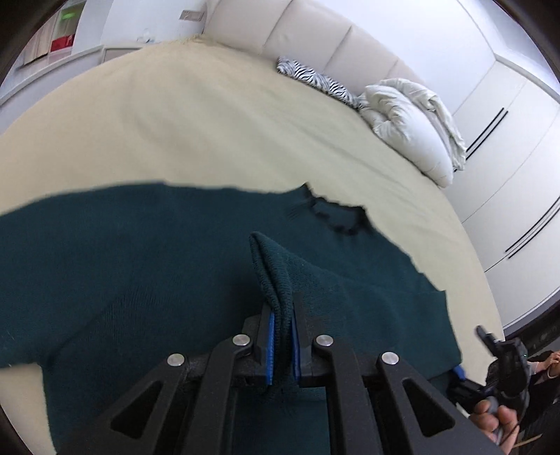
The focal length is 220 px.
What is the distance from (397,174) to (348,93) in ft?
2.683

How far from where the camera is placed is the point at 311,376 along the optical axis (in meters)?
0.065

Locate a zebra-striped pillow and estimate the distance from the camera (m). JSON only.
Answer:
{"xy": [315, 79], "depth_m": 1.010}

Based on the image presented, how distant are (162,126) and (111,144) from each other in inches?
3.71

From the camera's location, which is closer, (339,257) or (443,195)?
(339,257)

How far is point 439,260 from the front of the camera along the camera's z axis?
1.555 ft

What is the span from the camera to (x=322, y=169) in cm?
41.4

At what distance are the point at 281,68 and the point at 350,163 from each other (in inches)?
36.36

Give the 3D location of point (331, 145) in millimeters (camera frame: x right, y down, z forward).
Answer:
(140, -254, 522)

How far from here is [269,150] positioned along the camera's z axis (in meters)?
0.366

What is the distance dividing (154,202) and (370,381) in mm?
207

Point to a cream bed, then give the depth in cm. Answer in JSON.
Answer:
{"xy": [210, 133], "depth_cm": 31.9}

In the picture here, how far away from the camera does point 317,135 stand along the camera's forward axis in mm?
520

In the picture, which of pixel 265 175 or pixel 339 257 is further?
pixel 265 175

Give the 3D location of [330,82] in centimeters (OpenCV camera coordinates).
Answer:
(32.0, -98.6, 104.6)

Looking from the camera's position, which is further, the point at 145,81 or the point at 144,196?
the point at 145,81

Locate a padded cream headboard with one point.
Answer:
[315, 39]

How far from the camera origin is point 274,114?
0.484 metres

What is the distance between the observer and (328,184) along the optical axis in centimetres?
38.9

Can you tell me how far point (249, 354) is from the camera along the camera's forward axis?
0.074 m

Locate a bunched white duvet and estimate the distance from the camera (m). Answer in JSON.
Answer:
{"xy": [413, 119], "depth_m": 0.750}

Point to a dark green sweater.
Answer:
[140,280]
